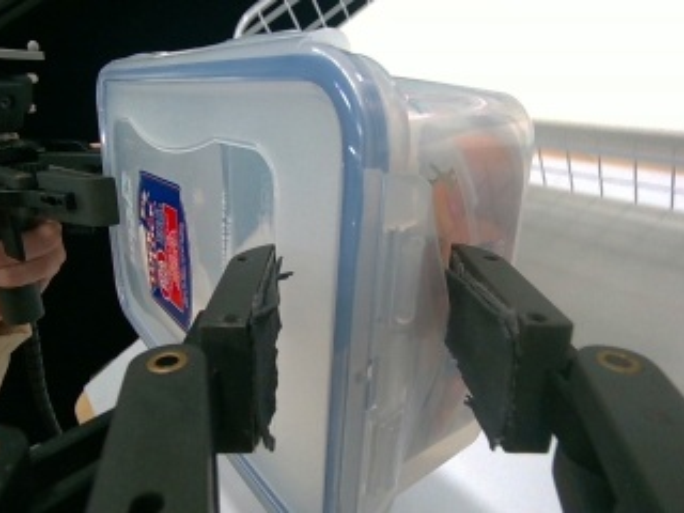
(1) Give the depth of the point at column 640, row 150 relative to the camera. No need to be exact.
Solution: I'd estimate 15 inches.
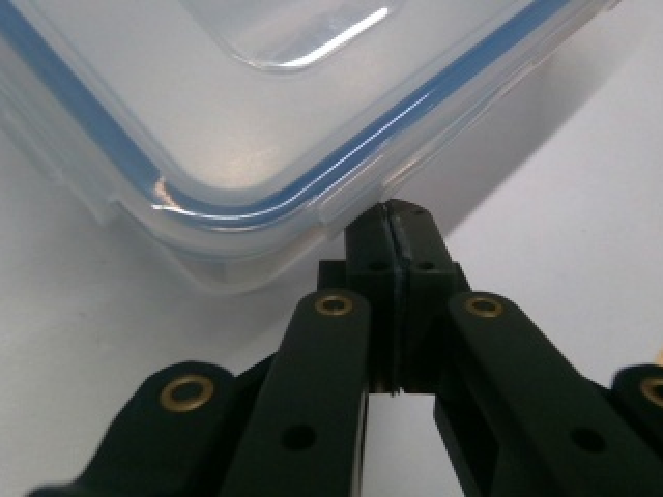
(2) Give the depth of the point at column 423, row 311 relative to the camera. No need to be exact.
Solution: I'd estimate 3 inches.
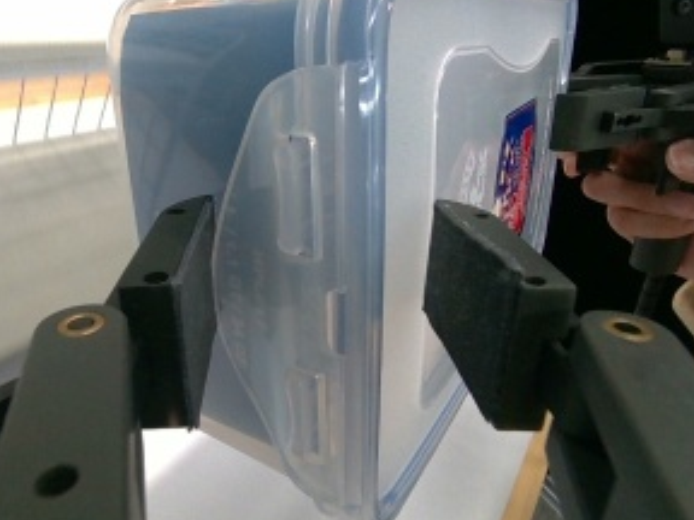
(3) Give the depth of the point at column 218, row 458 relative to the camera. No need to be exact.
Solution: I'd estimate 12 inches.
